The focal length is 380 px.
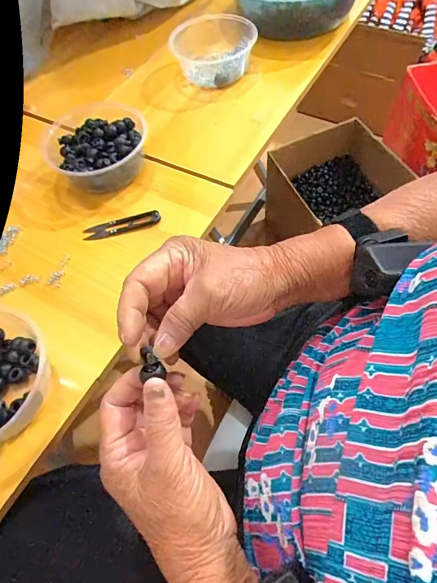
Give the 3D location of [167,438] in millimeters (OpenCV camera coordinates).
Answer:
(-31, 91, 232)

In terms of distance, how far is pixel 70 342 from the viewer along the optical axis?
1.392 ft

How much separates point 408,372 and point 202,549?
0.15m

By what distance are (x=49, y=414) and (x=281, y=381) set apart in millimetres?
239

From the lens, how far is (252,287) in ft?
0.83

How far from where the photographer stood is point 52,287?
0.46 metres

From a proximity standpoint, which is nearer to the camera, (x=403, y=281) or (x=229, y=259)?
(x=403, y=281)

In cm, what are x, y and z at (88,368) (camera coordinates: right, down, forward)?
(-14.1, 8.4, 40.8)

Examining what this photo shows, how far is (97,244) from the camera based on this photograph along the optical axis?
1.583ft

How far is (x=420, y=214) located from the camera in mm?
271

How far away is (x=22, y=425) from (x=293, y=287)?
297mm

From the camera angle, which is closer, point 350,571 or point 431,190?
point 350,571

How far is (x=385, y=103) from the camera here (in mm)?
1219

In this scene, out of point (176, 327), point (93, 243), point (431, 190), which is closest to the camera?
point (176, 327)

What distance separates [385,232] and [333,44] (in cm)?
57.0

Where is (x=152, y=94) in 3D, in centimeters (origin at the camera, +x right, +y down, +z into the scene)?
(-11.1, -33.1, 63.0)

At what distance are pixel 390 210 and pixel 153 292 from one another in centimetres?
18.4

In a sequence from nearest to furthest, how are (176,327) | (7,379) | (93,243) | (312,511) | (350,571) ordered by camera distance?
1. (350,571)
2. (312,511)
3. (176,327)
4. (7,379)
5. (93,243)

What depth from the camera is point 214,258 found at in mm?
258

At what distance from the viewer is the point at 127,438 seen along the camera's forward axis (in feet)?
0.83

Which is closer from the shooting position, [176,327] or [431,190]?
[176,327]

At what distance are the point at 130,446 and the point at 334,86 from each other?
50.05 inches

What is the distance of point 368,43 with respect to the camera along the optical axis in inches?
41.26
